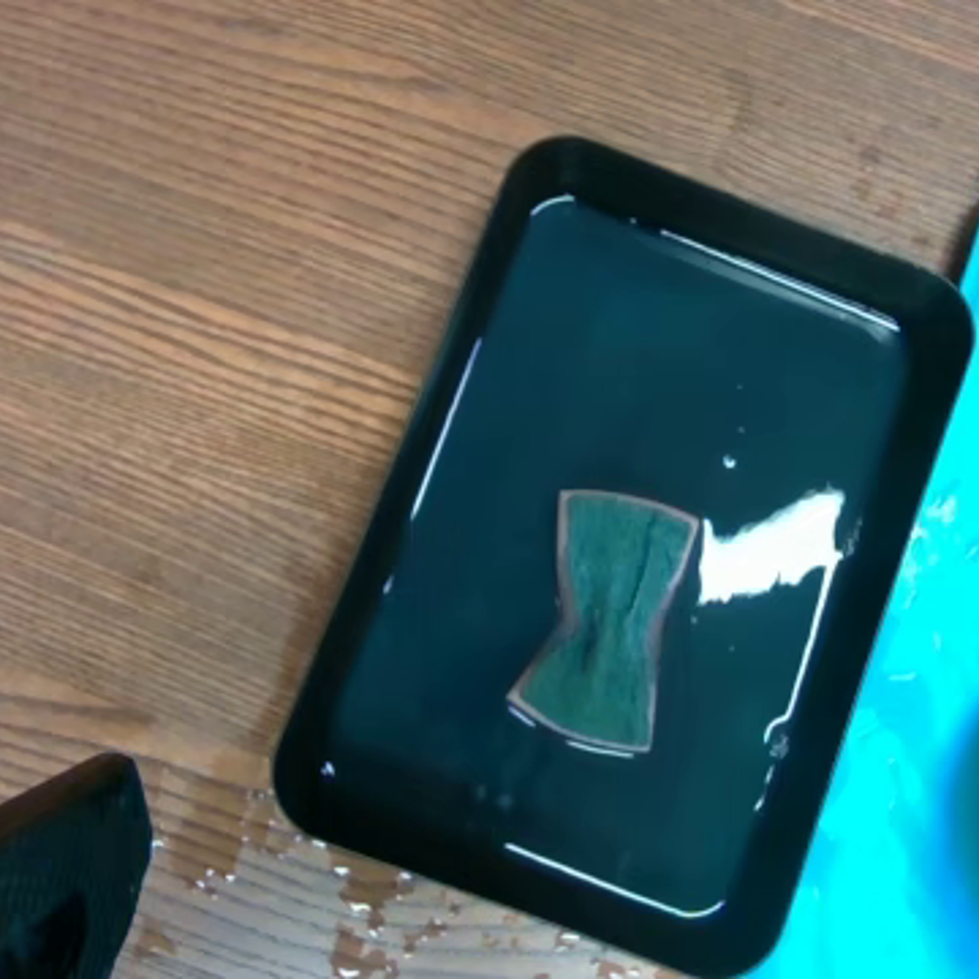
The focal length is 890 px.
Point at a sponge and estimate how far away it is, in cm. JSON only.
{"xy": [610, 618], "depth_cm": 32.4}
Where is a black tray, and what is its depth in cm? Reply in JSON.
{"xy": [738, 354], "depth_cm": 35.9}
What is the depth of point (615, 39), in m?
0.376
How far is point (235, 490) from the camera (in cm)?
34.6
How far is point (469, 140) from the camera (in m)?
0.367
